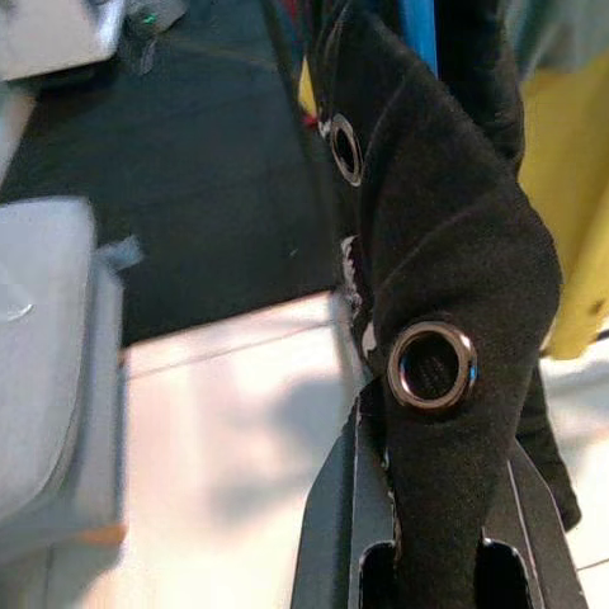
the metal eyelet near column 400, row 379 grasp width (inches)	0.5
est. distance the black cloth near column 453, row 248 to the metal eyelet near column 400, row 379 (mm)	20
